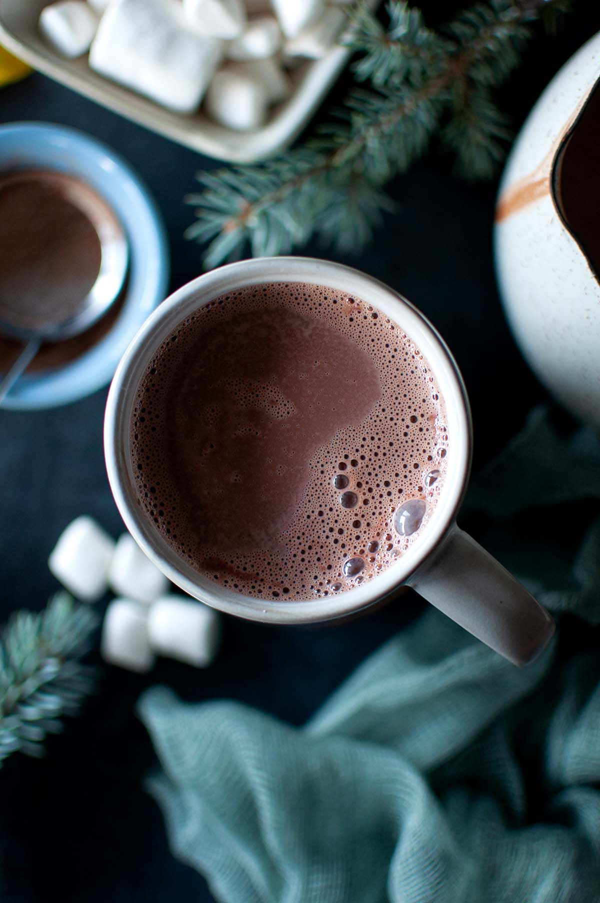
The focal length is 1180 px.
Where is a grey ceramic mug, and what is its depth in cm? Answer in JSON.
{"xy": [440, 539], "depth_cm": 23.4}
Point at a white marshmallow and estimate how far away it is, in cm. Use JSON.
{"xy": [82, 559], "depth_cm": 32.0}
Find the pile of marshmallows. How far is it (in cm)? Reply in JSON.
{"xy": [135, 601], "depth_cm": 32.8}
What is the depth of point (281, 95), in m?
0.300
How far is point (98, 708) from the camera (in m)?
0.328
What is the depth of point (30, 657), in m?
0.302
